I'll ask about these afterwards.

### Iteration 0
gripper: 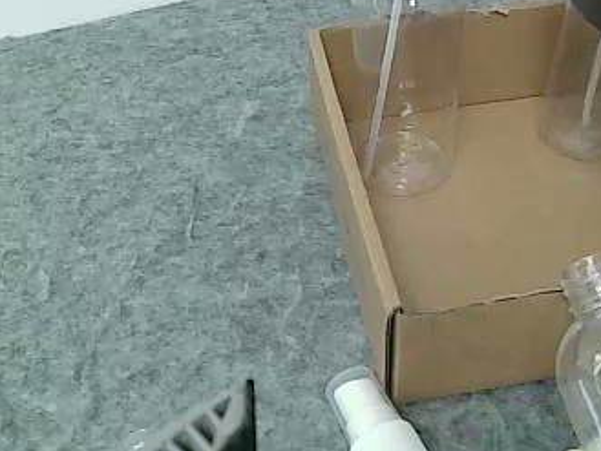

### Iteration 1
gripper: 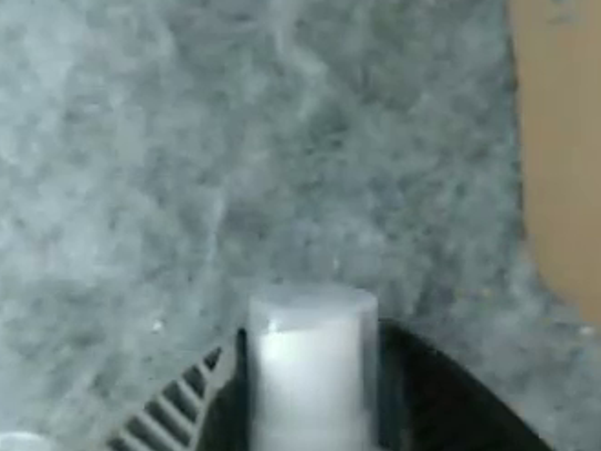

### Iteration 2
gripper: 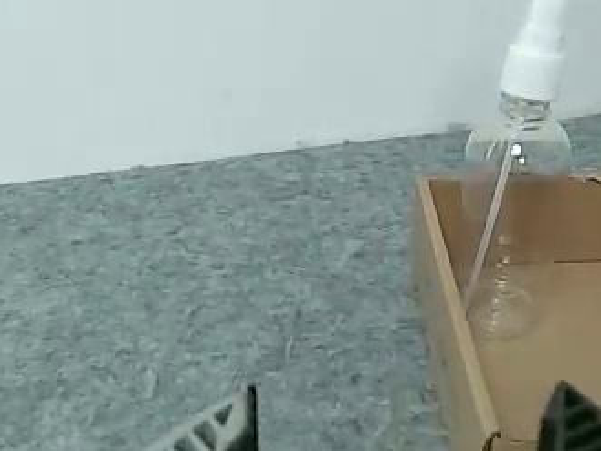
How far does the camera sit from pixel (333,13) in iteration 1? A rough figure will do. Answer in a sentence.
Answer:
The camera is separated from pixel (333,13) in iteration 1 by 11 centimeters.
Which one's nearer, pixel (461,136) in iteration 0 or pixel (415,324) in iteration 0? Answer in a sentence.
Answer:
Looking at pixel (461,136) in iteration 0 and pixel (415,324) in iteration 0, the camera sits closer to pixel (415,324) in iteration 0.

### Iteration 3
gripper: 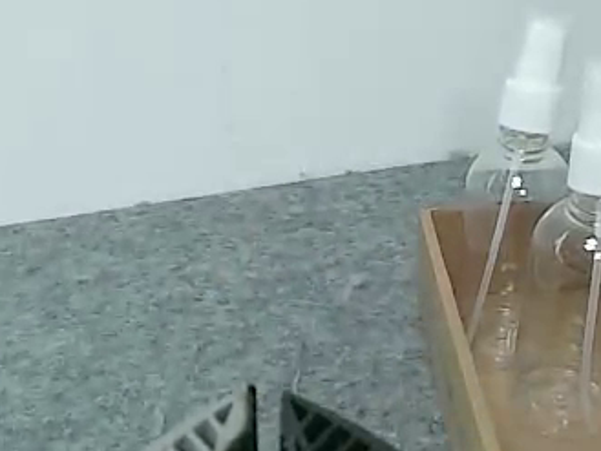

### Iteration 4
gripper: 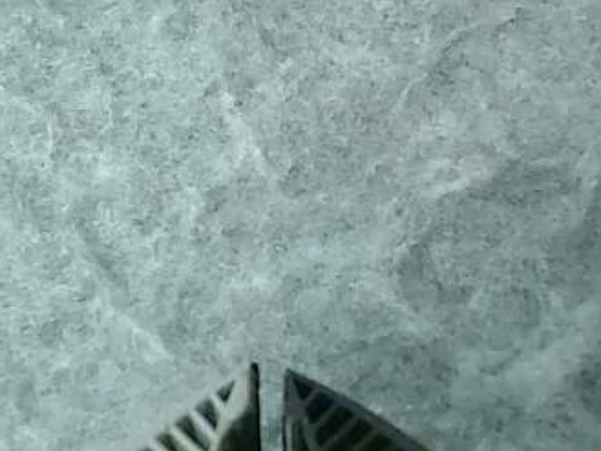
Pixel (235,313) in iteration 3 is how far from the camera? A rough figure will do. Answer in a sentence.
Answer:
The range from the camera to pixel (235,313) in iteration 3 is 37 centimeters.
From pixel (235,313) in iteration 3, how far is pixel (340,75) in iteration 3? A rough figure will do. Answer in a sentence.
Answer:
Pixel (340,75) in iteration 3 lies at a distance from pixel (235,313) in iteration 3 of about 20 centimeters.
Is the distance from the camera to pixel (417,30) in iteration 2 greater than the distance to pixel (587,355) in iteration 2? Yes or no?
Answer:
Yes.
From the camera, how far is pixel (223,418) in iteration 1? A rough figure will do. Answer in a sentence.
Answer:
The photo places pixel (223,418) in iteration 1 at a depth of 11 centimeters.
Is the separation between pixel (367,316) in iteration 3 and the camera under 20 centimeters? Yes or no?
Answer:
No.
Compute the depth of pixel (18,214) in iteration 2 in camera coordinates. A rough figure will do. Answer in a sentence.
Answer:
Measured from the camera, pixel (18,214) in iteration 2 is 55 centimeters away.
